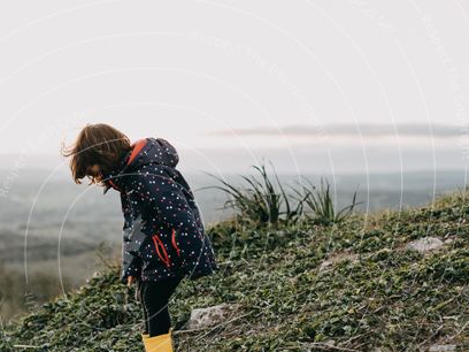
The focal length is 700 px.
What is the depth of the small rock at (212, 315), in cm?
495.7
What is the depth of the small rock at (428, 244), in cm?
503.9
